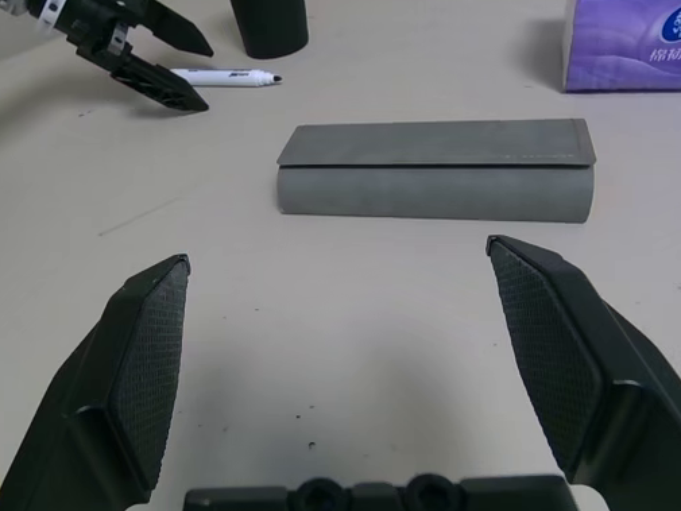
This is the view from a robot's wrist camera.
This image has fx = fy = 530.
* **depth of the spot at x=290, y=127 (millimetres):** 370
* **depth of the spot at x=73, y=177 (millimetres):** 354
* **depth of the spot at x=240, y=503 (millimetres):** 60
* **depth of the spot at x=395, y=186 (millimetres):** 264
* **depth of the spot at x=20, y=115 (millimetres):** 449
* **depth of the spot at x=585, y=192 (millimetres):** 244
